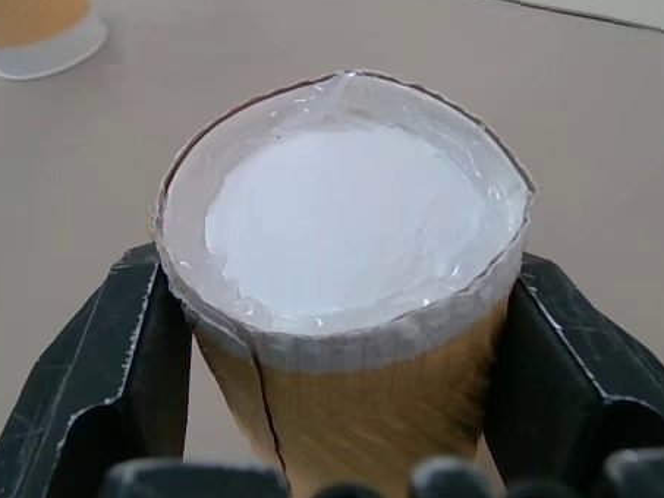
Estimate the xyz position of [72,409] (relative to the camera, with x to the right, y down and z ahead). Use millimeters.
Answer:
(-27, 17, 58)

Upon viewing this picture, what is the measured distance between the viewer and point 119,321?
0.07 m

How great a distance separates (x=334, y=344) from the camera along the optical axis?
65 millimetres

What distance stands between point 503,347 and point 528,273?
1.1 centimetres

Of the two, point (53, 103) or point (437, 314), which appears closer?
point (437, 314)

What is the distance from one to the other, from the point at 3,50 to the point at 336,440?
0.33 m

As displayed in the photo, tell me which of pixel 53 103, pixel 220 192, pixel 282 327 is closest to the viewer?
pixel 282 327

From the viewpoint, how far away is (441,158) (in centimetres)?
8.7

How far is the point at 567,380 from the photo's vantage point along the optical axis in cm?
6.7

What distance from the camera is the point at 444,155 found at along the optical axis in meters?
0.09

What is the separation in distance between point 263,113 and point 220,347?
42 millimetres

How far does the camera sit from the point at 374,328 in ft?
0.21

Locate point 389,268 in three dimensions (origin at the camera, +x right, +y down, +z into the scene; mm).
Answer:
(7, 2, 72)

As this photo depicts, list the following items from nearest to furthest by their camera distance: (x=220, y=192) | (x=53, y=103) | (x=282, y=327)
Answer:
(x=282, y=327) < (x=220, y=192) < (x=53, y=103)

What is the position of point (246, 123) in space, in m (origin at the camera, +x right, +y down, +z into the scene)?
(-0.014, -0.021, 0.095)

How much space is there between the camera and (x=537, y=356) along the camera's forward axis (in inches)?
2.83

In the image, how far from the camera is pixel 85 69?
1.054 feet

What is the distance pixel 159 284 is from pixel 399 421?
0.121 feet

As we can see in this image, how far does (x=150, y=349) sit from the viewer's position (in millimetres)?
68

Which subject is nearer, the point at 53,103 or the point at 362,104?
the point at 362,104

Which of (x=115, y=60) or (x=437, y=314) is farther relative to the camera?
(x=115, y=60)
